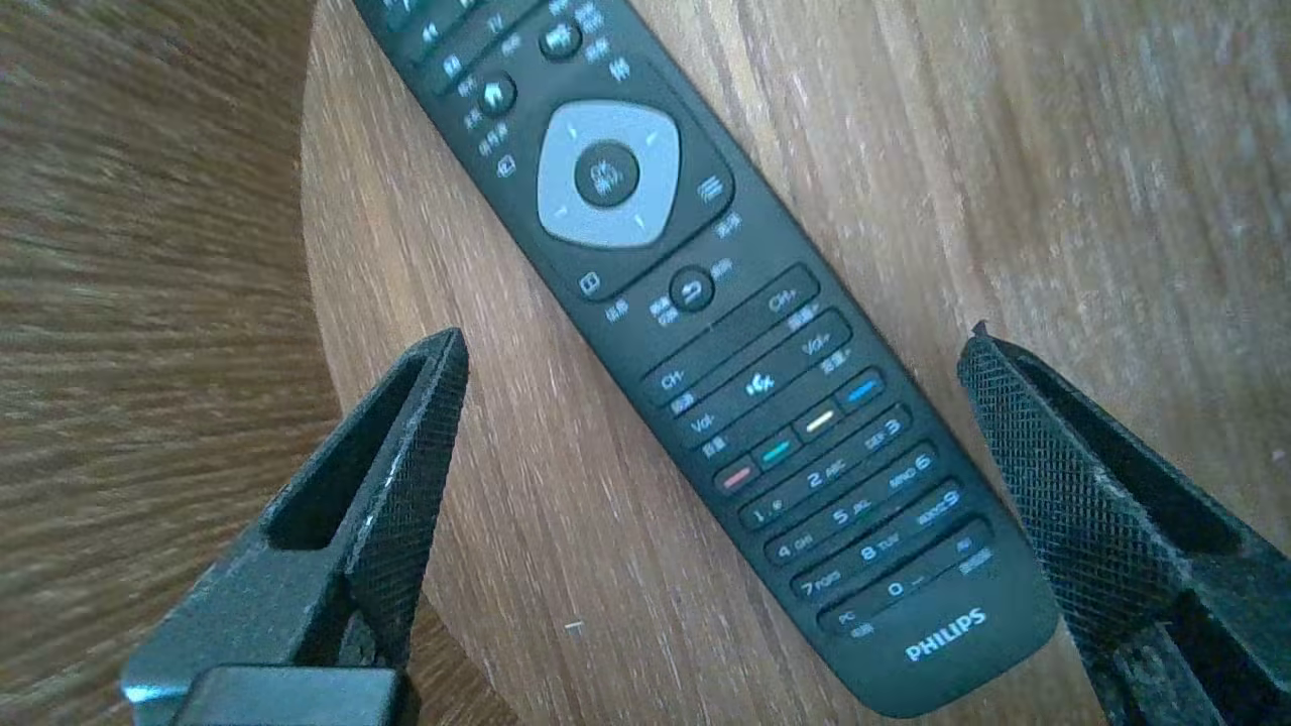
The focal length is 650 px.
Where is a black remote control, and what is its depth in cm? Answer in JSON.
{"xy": [759, 374], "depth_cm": 13.6}
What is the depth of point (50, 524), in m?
0.10
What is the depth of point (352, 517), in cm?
7.5
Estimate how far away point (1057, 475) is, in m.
0.08
